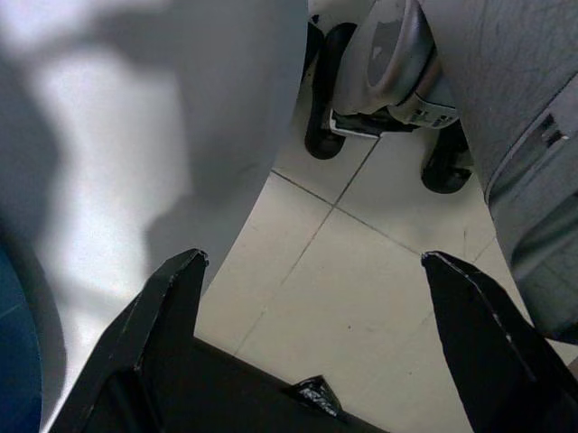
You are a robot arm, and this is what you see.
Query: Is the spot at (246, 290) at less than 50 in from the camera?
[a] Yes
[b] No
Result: a
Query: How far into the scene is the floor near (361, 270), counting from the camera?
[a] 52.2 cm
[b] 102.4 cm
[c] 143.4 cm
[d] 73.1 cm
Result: d
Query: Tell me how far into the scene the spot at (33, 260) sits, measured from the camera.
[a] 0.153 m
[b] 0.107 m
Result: a
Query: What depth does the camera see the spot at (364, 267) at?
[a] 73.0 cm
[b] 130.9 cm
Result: a
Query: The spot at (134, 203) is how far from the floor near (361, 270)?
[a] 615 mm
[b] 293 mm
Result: a
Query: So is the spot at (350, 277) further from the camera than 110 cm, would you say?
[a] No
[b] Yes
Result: a
